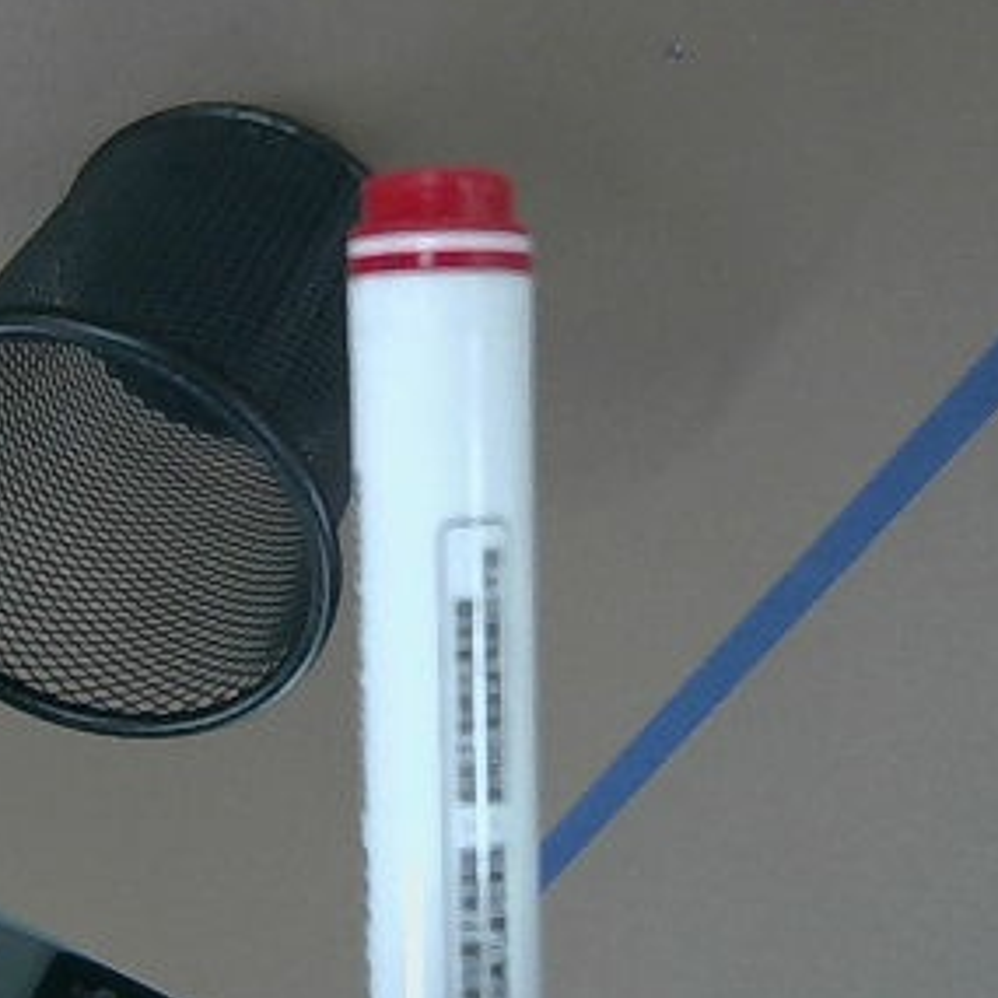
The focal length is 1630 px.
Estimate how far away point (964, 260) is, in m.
0.322
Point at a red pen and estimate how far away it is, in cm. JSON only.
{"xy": [449, 740], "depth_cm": 12.1}
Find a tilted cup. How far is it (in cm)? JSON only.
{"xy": [110, 474], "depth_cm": 35.8}
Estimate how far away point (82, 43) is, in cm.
33.9
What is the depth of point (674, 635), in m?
0.388
